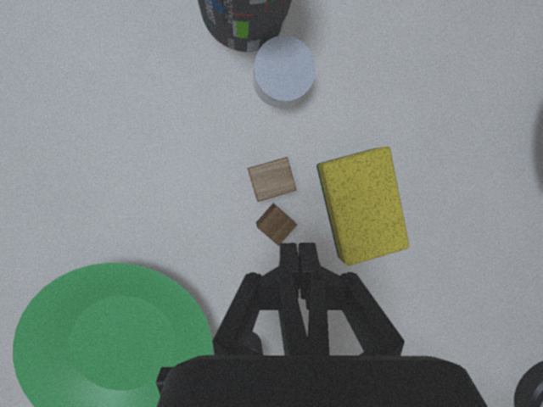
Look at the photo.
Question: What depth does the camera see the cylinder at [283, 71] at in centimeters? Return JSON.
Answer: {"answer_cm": 23.5}

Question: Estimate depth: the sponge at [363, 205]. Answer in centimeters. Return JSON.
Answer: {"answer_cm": 26.1}

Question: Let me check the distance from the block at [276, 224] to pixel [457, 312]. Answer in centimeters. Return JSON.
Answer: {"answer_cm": 22.7}

